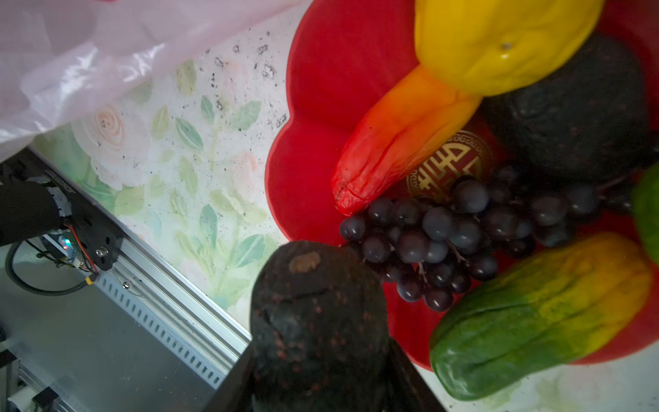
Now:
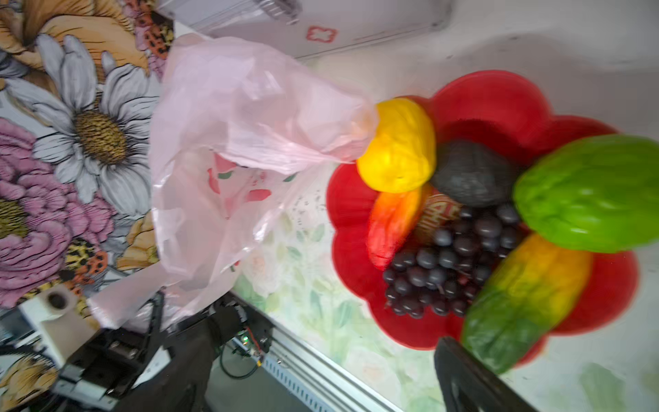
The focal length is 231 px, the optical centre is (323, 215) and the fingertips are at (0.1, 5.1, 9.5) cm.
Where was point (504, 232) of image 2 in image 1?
[560, 224]
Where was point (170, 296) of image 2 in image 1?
out of view
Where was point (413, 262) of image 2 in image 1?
[415, 222]
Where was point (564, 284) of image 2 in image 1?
[615, 320]
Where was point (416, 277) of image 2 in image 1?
[412, 248]
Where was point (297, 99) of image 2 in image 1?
out of view
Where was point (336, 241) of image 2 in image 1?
[284, 141]
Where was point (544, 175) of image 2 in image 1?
out of view
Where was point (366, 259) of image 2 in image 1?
[326, 189]
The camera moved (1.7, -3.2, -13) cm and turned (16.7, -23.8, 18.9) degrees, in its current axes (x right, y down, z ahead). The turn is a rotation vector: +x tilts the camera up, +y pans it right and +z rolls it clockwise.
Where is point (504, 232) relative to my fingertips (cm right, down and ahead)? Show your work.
In image 1: (560, 224)
Lens distortion: small
Corrected for the turn = (560, 224) rotated by (-16.7, 23.8, -18.9) degrees = (928, 154)
Parallax in x = 928 - 504 = 424 px
Pixels from centre = 928 - 323 = 605 px
Depth = (focal length × move right - pixels from centre × move ahead) / parallax = (231 × 1.7 - 605 × (-13)) / 424 = (392.7 - (-7865)) / 424 = 8257.7 / 424 = 19.5 cm
Right of the camera = (x - centre x) × depth / focal length = (504 - 323) × 19.5 / 231 = 15.3 cm
Down from the camera = (y - centre y) × depth / focal length = (232 - 215) × 19.5 / 231 = 1.4 cm
From the fingertips = (right, down, depth) - fingertips = (15.3, 1.4, 19.5) - (0.1, 5.1, 9.5) = (15.2, -3.7, 10.0) cm
Between the fingers? no
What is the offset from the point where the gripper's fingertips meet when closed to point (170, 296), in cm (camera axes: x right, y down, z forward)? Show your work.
In image 1: out of view, so can't triangulate
Estimated depth ≈ 27.9 cm
Right of the camera ≈ -18.6 cm
Down from the camera ≈ 9.2 cm
From the fingertips = (right, down, depth) - fingertips = (-18.6, 9.2, 27.9) - (0.1, 5.1, 9.5) = (-18.7, 4.1, 18.4) cm
Between the fingers? no
